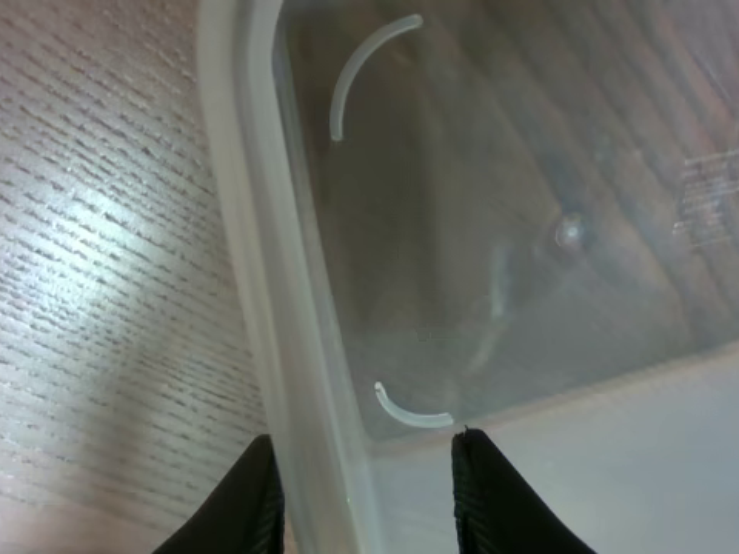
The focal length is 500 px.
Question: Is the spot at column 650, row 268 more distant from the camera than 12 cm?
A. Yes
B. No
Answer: A.

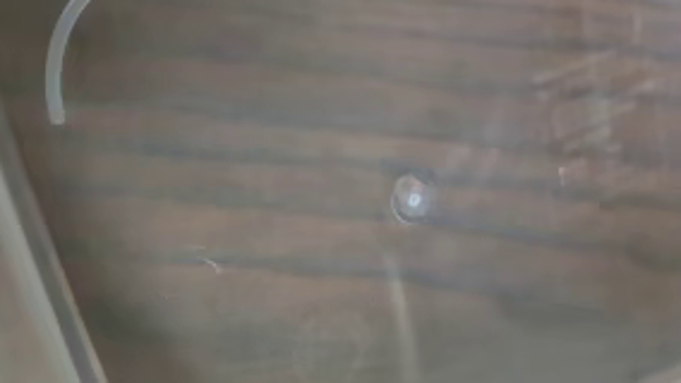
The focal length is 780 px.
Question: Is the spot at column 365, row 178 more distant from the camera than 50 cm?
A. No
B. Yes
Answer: A.

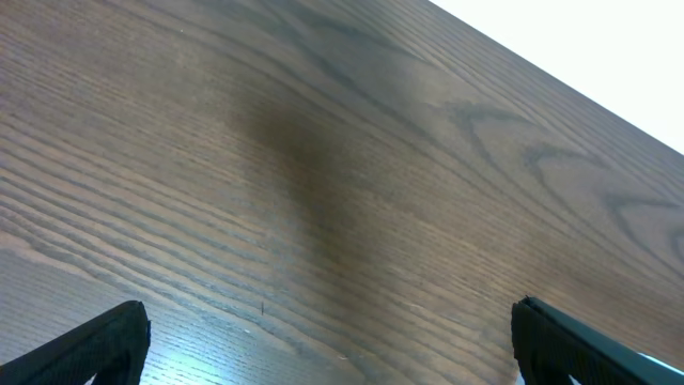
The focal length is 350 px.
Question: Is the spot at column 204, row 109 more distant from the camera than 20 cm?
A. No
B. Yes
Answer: B.

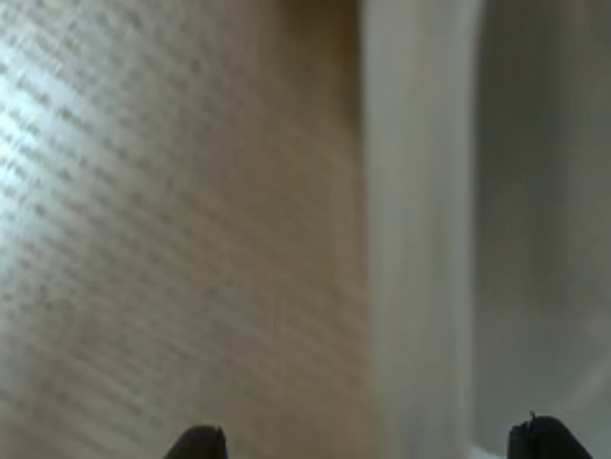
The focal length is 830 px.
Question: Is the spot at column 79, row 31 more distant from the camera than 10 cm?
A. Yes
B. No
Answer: A.

